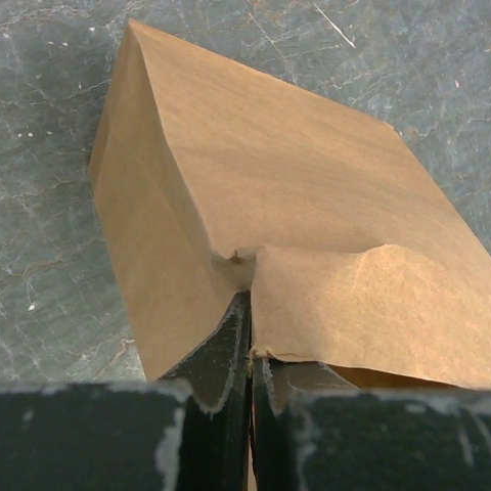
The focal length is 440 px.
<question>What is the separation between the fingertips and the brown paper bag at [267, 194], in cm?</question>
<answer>That's about 6.2 centimeters.</answer>
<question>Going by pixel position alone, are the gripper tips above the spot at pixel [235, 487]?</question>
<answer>Yes.</answer>
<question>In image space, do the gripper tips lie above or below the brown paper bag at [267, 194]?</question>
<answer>In the shot, the gripper tips are below the brown paper bag at [267, 194].</answer>
